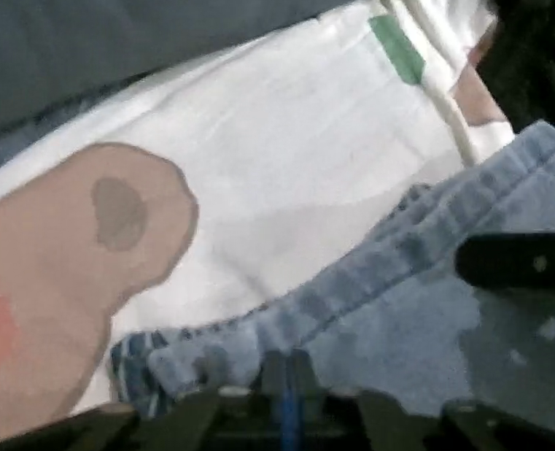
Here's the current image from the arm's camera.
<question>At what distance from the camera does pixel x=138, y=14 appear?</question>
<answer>0.212 metres.</answer>
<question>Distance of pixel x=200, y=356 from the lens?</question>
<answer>0.165 metres.</answer>
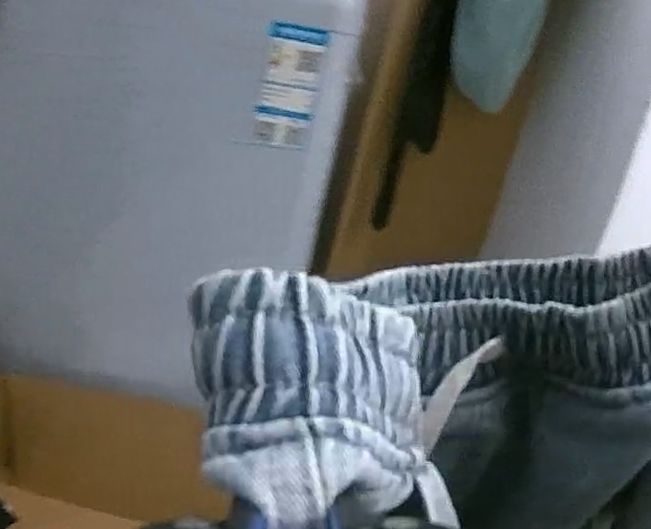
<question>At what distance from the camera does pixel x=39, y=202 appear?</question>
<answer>0.831 metres.</answer>
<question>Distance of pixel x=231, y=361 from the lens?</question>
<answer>0.135 metres.</answer>
